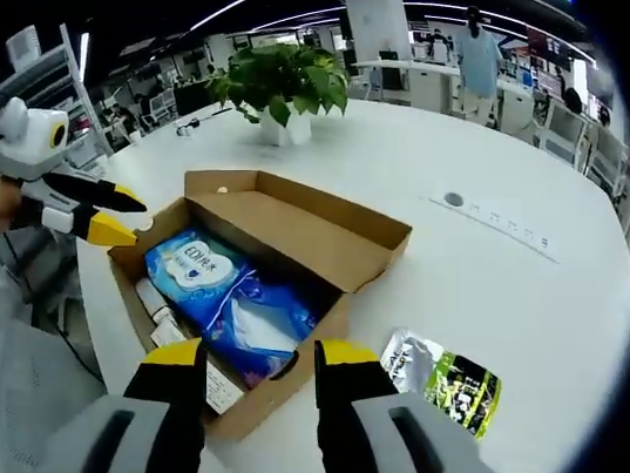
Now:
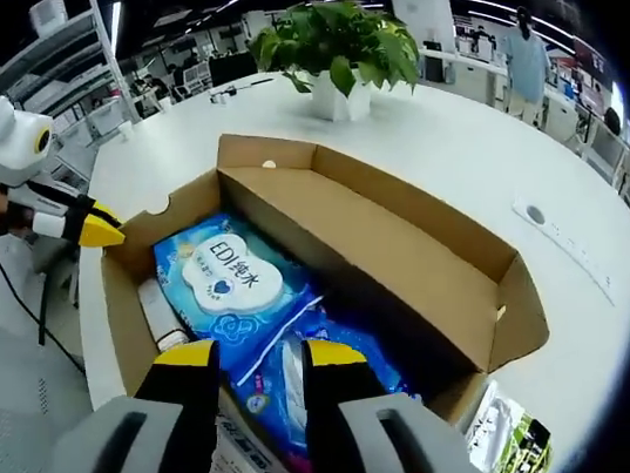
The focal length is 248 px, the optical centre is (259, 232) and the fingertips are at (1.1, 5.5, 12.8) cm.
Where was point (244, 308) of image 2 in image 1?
[208, 283]
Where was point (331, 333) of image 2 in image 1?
[261, 291]
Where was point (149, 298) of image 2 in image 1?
[143, 290]
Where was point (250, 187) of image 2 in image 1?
[209, 208]
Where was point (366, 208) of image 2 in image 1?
[292, 214]
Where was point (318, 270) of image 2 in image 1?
[254, 255]
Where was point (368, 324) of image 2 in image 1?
[284, 282]
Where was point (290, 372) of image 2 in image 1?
[236, 315]
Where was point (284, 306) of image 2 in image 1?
[234, 280]
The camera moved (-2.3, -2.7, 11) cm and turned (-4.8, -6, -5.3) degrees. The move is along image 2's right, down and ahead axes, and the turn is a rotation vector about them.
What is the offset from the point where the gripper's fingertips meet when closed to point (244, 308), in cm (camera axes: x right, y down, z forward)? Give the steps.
Same point in image 1: (208, 283)
Lens distortion: small
Without the rotation = (208, 283) rotated by (4.8, 6, 5.3) degrees = (232, 257)
Disparity in y = 257 - 308 = -51 px
Pixels from centre = 257 - 232 = 25 px
Depth = (focal length × move down - pixels from centre × move ahead) / disparity = (248 × (-2.7) - 25 × 11) / (-51) = (-669.6 - 275) / (-51) = -944.6 / (-51) = 18.5 cm
Right of the camera = (x - centre x) × depth / focal length = (244 - 259) × 18.5 / 248 = -1.1 cm
Down from the camera = (y - centre y) × depth / focal length = (308 - 232) × 18.5 / 248 = 5.7 cm
Offset = (right, down, depth) - fingertips = (-1.1, 5.7, 18.5) - (1.1, 5.5, 12.8) = (-2.2, 0.2, 5.7) cm
Between the fingers? no
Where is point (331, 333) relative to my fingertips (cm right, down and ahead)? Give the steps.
Same point in image 1: (261, 291)
Lens distortion: too large to triangulate
Depth by eye ≈ 14.8 cm
Right of the camera ≈ 4.7 cm
Down from the camera ≈ 6.6 cm
Offset = (right, down, depth) - fingertips = (4.7, 6.6, 14.8) - (1.1, 5.5, 12.8) = (3.6, 1.1, 2.0) cm
Between the fingers? no
